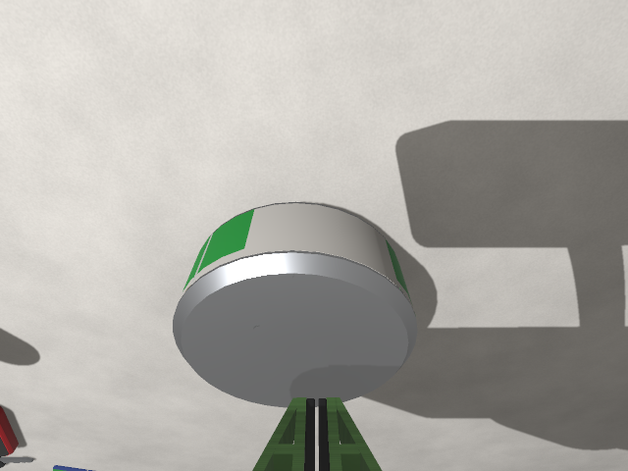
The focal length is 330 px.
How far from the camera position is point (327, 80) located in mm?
94

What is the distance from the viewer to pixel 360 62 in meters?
0.091

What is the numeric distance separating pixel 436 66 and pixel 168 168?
3.46 inches

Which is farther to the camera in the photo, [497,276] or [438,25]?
[497,276]

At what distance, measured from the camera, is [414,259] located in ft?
0.442

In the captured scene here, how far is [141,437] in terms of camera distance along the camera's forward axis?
23.4cm

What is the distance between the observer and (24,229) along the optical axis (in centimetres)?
12.4

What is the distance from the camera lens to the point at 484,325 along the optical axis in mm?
161

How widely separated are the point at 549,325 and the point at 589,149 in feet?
0.307

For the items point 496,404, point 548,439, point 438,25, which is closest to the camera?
point 438,25

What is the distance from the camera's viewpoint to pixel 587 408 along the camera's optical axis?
212 millimetres

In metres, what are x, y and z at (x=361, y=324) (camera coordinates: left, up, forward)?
(-0.015, -0.028, 0.104)

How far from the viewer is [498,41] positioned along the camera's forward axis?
0.088 metres

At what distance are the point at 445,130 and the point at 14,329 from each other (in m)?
0.211

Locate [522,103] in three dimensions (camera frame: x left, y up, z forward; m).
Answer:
(-0.062, 0.039, 0.098)

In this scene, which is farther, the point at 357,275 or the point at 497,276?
the point at 497,276

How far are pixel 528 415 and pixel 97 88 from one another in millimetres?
287

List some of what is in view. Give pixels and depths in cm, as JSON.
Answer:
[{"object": "can", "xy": [295, 306], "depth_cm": 9.9}, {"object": "key", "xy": [14, 460], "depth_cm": 25.3}]
